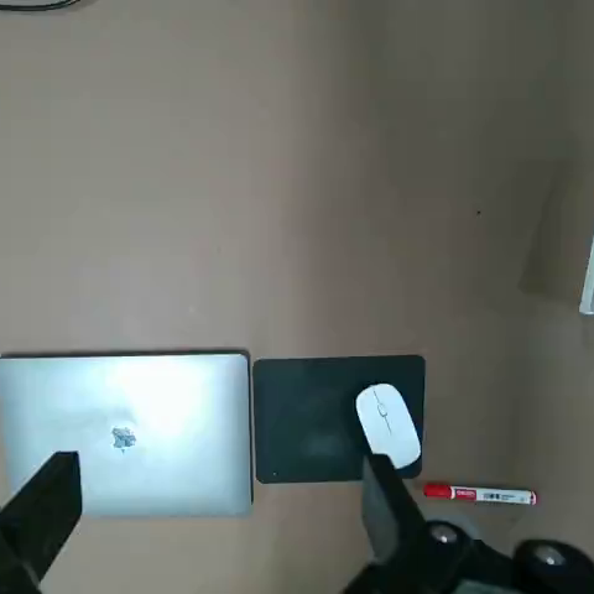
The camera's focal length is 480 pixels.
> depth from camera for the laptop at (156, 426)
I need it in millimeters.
587 millimeters
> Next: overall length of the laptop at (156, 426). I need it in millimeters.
304 millimeters
